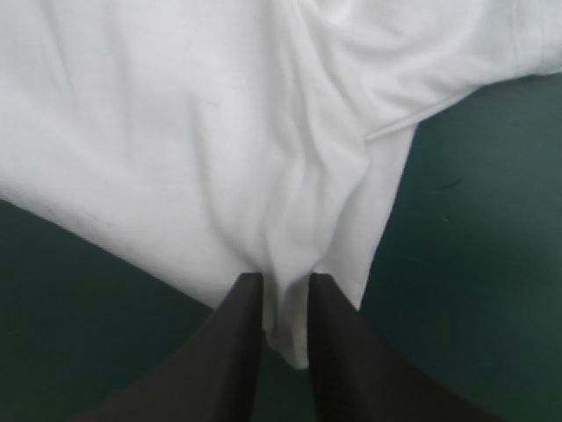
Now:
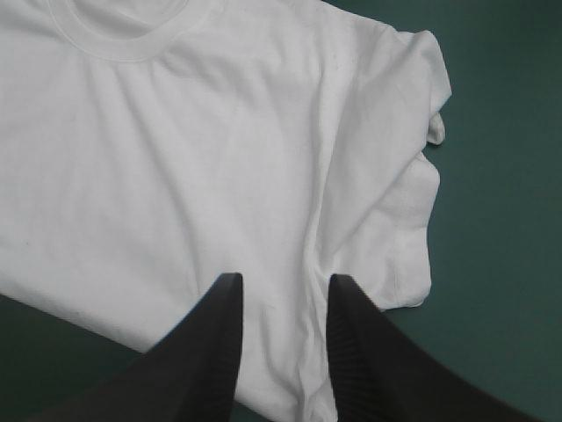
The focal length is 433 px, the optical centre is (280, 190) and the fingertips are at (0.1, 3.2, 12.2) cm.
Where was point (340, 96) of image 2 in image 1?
out of view
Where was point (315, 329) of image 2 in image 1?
[305, 148]
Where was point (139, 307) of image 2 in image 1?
out of view
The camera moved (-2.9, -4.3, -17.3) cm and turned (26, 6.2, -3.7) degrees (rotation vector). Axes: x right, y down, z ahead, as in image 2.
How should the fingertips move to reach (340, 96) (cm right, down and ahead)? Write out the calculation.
Same point in image 1: out of view, so can't triangulate
Depth: about 34.5 cm
Right of the camera = (x - centre x) * depth / focal length = (340 - 280) * 34.5 / 433 = 4.8 cm
Down from the camera = (y - centre y) * depth / focal length = (96 - 190) * 34.5 / 433 = -7.5 cm
From the fingertips = (right, down, depth) - fingertips = (4.8, -7.5, 34.5) - (0.1, 3.2, 12.2) = (4.7, -10.7, 22.3) cm
Between the fingers? no
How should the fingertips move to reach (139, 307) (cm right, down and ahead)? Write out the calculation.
Same point in image 1: out of view, so can't triangulate
Depth: about 31.6 cm
Right of the camera = (x - centre x) * depth / focal length = (139 - 280) * 31.6 / 433 = -10.3 cm
Down from the camera = (y - centre y) * depth / focal length = (307 - 190) * 31.6 / 433 = 8.5 cm
From the fingertips = (right, down, depth) - fingertips = (-10.3, 8.5, 31.6) - (0.1, 3.2, 12.2) = (-10.4, 5.3, 19.4) cm
Between the fingers? no
